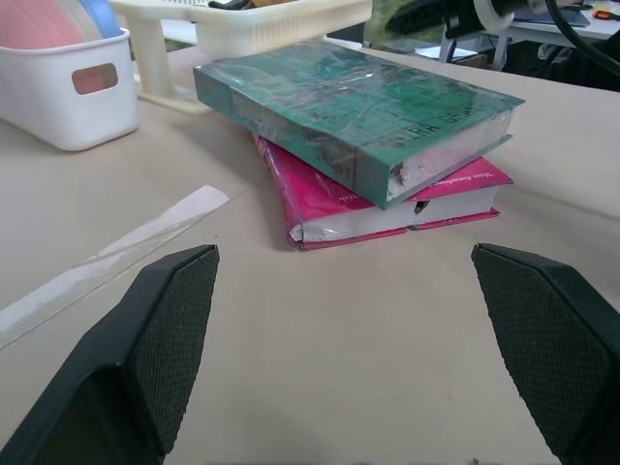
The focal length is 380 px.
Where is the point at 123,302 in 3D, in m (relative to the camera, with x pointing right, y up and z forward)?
(-0.034, -0.012, 0.068)

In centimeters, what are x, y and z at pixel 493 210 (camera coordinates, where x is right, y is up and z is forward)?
(13.6, 1.8, 28.2)

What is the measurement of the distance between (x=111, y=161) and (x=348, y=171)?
20.6cm

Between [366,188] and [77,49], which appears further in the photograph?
[77,49]

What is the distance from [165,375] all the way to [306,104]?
0.256 meters

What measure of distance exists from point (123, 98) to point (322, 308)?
26.3 centimetres

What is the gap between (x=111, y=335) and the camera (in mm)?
61

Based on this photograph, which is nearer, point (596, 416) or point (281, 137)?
point (596, 416)

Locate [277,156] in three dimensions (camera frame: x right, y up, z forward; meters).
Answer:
(-0.026, 0.060, 0.289)

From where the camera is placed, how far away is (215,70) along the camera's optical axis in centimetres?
34.5

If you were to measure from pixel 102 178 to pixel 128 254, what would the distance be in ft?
0.336

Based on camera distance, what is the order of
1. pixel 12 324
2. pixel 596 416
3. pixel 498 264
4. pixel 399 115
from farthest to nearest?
pixel 399 115, pixel 12 324, pixel 498 264, pixel 596 416

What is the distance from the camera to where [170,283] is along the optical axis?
73 mm

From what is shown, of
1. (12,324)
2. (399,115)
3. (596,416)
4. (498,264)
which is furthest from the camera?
(399,115)

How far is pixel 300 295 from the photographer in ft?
0.677

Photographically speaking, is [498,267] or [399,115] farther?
[399,115]

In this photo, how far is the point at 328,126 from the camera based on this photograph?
0.254 metres

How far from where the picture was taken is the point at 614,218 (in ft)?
0.916

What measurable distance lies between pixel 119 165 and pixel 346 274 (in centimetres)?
21.6

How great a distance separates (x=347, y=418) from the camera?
0.154 m

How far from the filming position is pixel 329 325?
191 millimetres

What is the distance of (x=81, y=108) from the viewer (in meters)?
0.305

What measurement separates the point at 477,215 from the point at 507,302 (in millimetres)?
207
